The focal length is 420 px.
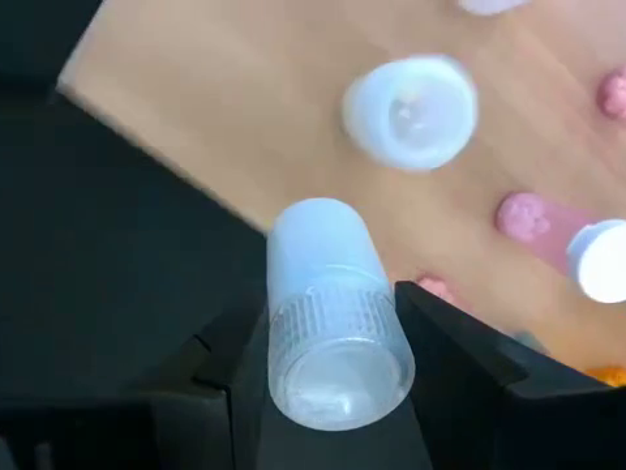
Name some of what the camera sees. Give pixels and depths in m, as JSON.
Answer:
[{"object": "white medicine bottle", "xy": [330, 307], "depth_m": 0.093}]

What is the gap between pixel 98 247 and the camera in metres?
0.236

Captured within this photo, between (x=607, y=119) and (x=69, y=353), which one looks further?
(x=69, y=353)

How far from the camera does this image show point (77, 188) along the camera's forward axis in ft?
0.740

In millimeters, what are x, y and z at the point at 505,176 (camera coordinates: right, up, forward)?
(85, 26, 189)

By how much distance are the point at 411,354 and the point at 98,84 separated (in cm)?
15.9

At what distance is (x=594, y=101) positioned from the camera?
18.1cm

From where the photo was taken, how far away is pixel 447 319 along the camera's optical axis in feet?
0.271

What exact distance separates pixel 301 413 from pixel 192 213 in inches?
6.27

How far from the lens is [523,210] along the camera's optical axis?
0.601ft

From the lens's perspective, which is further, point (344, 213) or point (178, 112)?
point (178, 112)

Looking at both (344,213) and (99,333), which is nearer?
(344,213)

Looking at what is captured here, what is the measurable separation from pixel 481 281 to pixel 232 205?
12.2 centimetres

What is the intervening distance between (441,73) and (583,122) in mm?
104

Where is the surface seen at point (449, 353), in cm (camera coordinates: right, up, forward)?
(2.4, -2.0, 7.4)

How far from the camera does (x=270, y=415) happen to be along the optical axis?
0.895 ft

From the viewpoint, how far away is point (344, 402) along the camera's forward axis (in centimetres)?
9.4

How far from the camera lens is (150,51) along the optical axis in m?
0.167
